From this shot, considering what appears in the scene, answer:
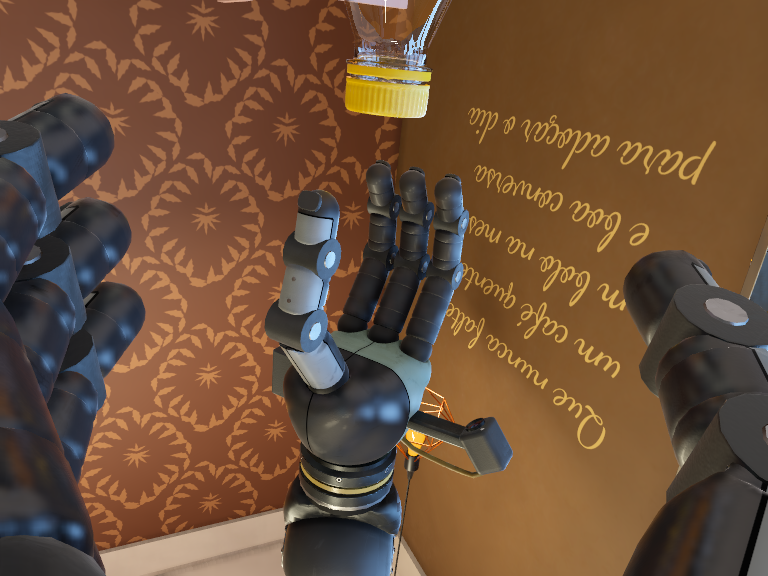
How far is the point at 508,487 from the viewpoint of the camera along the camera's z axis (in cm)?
171.1

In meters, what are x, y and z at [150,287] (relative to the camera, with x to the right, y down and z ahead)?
(-0.804, -0.002, 1.992)

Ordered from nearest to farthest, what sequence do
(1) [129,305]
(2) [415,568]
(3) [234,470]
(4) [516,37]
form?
(1) [129,305]
(4) [516,37]
(2) [415,568]
(3) [234,470]

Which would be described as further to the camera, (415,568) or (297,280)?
(415,568)

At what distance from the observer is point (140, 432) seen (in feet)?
7.159

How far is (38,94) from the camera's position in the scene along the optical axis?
5.416 feet

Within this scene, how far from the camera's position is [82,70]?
1673mm

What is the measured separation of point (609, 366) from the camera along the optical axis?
4.340ft

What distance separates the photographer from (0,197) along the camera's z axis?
0.084 m

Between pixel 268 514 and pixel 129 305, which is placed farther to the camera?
pixel 268 514

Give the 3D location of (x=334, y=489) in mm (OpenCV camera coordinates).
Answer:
(-29, 117, 336)

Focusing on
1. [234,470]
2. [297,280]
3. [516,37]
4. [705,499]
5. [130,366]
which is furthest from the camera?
[234,470]

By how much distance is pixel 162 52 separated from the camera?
5.710 ft

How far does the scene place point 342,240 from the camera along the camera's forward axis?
223.3 centimetres

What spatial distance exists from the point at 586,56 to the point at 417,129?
80.8cm

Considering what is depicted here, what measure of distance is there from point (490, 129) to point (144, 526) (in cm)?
203.1

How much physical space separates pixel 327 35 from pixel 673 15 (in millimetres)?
1143

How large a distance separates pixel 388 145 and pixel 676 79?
1.187 m

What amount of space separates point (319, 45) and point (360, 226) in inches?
26.10

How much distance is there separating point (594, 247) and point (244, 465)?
175.5 centimetres

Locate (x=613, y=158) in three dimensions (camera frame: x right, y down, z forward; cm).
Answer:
(50.4, -28.4, 127.0)

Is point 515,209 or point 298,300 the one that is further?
point 515,209

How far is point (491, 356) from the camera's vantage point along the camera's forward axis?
174.1 centimetres
